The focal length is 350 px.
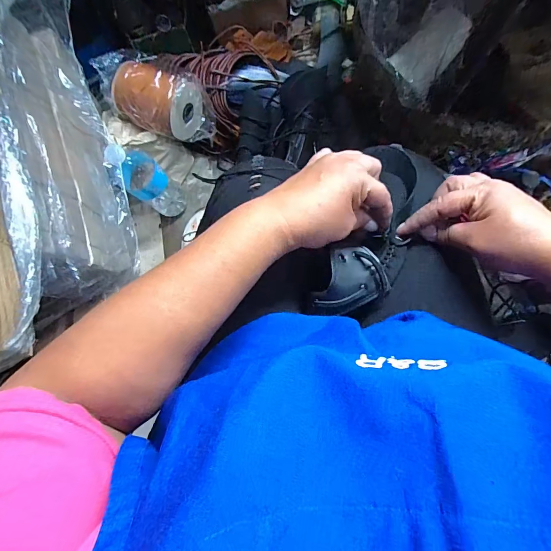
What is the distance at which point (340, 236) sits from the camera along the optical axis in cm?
29.5

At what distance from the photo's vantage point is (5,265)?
36.2cm

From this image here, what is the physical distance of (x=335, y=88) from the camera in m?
0.671

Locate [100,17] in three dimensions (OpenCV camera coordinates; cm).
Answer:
(-36.3, -53.7, 72.1)

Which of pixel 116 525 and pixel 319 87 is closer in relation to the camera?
pixel 116 525

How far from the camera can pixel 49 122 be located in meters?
0.480

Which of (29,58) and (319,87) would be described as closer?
(29,58)

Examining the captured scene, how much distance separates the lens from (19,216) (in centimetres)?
36.9

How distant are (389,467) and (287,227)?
0.170 meters

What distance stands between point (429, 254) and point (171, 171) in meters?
0.618

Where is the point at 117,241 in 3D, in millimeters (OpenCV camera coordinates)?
(-249, -54, 544)

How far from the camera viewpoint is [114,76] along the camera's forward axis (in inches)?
26.06

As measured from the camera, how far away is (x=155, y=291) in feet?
0.749

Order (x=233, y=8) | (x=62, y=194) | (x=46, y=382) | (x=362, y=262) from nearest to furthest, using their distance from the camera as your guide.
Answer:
(x=46, y=382) < (x=362, y=262) < (x=62, y=194) < (x=233, y=8)

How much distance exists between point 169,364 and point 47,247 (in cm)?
25.9

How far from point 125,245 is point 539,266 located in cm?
53.5

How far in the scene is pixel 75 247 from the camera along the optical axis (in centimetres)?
45.8

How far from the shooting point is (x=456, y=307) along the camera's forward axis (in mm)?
321

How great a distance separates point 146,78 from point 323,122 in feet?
1.109

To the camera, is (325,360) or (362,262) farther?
(362,262)

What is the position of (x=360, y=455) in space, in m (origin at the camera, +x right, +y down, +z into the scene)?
(0.039, 0.082, 0.158)

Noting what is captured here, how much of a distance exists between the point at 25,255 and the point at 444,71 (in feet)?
1.737

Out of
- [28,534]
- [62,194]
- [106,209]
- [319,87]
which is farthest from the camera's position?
[319,87]
